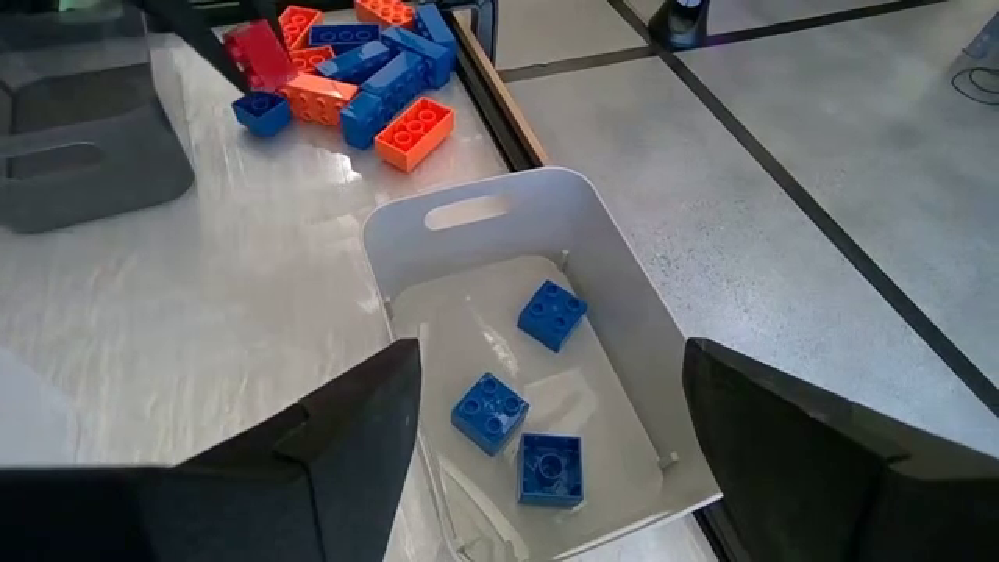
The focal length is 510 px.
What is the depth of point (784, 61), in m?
1.991
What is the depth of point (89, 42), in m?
0.393
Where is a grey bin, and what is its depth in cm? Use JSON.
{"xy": [95, 164], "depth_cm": 34.1}
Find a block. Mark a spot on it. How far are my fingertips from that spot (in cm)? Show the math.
Where the fingertips would meet: at (549, 367), depth ≈ 10.9 cm
Block: at (490, 408), depth ≈ 28.0 cm
Forward = object depth - fingertip depth = 28.0 - 10.9 = 17.1 cm
Right of the fingertips ≈ -1.5 cm
Down from the fingertips ≈ 5.2 cm
Distance = sqrt(forward^2 + right^2 + down^2) = sqrt(17.1^2 + (-1.5)^2 + 5.2^2) = 17.9 cm
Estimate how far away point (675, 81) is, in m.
1.862
